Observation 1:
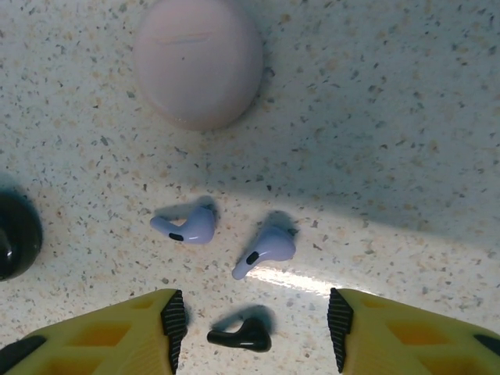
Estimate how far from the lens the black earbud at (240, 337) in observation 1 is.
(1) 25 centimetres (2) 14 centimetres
2

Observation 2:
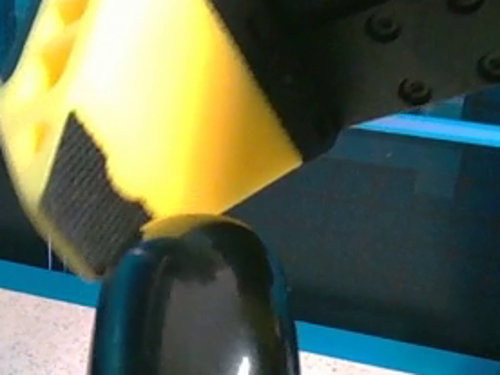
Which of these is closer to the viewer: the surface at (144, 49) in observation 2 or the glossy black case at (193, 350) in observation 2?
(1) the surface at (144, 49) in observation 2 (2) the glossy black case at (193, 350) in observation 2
2

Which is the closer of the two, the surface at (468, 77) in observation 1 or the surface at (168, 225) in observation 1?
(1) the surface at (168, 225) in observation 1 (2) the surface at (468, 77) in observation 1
2

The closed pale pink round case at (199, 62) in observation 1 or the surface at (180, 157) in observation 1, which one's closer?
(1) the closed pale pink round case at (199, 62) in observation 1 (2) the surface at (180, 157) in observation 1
1

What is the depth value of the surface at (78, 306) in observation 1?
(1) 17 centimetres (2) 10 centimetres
1

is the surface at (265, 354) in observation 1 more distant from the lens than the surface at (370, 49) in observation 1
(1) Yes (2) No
1

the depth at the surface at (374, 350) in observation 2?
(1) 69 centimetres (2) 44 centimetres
1

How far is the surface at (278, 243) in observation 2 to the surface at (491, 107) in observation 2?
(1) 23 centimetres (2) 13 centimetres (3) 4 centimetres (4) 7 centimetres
1

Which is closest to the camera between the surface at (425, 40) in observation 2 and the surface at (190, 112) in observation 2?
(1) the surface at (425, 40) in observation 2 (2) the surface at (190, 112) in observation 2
2

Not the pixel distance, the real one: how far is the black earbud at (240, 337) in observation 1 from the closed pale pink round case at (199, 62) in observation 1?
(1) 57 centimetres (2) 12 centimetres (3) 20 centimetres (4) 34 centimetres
2

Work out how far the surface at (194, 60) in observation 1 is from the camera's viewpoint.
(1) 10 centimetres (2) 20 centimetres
1

